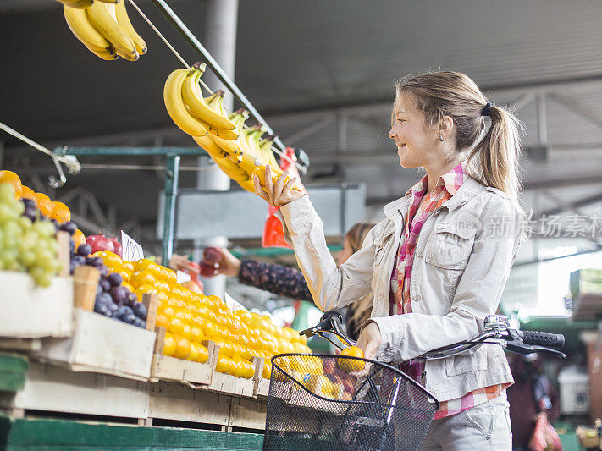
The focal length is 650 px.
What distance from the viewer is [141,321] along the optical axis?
1456 millimetres

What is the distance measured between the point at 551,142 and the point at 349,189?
7342mm

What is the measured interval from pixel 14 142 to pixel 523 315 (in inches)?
513

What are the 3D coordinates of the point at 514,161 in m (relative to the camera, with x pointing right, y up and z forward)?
(0.63, 0.19, 1.91)

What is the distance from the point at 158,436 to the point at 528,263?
16854 mm

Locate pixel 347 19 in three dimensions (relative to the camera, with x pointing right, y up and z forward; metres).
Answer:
(0.52, 2.28, 7.16)

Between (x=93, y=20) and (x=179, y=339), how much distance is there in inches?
48.2

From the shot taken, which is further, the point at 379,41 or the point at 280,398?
the point at 379,41

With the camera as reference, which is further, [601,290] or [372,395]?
[601,290]

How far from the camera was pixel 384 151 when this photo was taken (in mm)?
9811

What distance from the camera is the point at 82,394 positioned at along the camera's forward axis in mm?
1366

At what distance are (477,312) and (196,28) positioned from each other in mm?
6686

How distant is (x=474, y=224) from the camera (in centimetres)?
170

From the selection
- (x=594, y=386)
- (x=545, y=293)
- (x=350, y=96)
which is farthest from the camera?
(x=545, y=293)

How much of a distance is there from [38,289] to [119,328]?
0.23 metres

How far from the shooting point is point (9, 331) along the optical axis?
1082 mm

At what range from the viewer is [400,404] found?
1297 millimetres

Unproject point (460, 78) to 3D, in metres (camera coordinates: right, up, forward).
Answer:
(0.48, 0.44, 1.94)

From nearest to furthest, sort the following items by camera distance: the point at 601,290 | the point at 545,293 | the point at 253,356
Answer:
the point at 253,356, the point at 601,290, the point at 545,293

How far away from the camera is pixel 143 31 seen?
23.9 feet

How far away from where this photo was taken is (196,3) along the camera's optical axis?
275 inches

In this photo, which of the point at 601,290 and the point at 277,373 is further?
the point at 601,290

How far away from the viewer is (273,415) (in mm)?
1396
